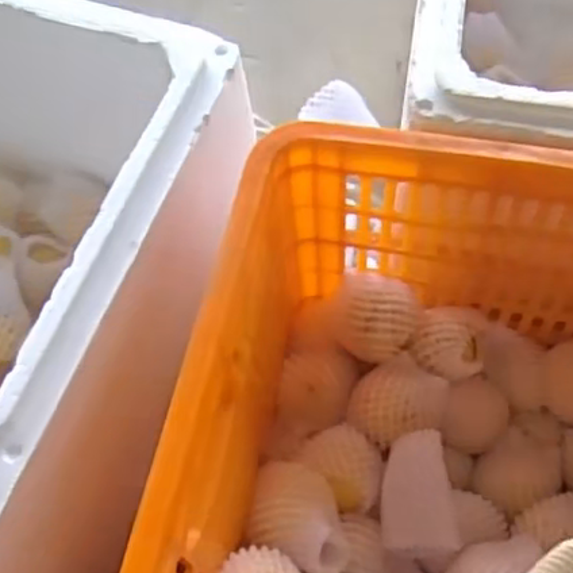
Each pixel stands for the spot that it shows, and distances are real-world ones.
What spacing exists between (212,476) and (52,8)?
0.339 meters

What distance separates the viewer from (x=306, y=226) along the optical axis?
0.601 m

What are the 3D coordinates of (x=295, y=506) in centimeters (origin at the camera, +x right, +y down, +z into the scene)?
(0.6, 14.5, 56.0)

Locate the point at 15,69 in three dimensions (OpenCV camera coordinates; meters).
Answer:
(-0.293, -0.236, 0.907)

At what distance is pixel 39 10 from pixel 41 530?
0.346 m

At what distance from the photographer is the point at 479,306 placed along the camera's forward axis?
63.8cm

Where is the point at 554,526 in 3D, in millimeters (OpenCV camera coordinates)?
(185, 164, 582)

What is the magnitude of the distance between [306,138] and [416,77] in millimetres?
82

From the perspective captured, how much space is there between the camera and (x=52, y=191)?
76.0cm

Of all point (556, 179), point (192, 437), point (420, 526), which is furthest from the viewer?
point (420, 526)

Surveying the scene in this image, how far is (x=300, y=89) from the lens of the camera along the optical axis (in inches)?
37.46

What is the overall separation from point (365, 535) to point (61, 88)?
623 mm

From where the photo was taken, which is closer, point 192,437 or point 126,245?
point 192,437

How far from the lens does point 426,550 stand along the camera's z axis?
0.552 m

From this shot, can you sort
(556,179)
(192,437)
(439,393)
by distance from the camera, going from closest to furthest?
(192,437), (556,179), (439,393)

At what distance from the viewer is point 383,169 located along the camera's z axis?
52.9 centimetres

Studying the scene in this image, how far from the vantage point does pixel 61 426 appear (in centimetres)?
47.5

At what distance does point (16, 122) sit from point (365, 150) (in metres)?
0.539

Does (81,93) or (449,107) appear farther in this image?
(81,93)

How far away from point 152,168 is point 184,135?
3.1cm

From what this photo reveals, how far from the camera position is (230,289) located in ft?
1.560

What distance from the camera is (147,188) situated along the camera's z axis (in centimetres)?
51.5

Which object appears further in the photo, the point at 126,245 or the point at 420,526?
the point at 420,526
